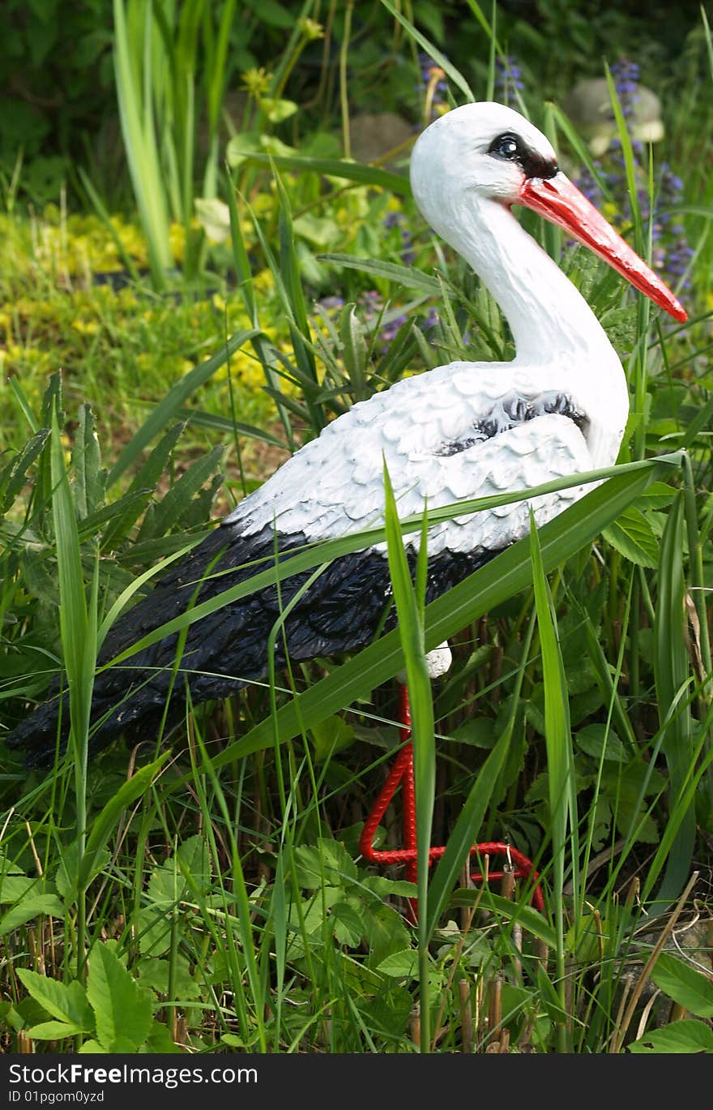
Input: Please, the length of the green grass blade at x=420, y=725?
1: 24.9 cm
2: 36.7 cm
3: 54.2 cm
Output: 2
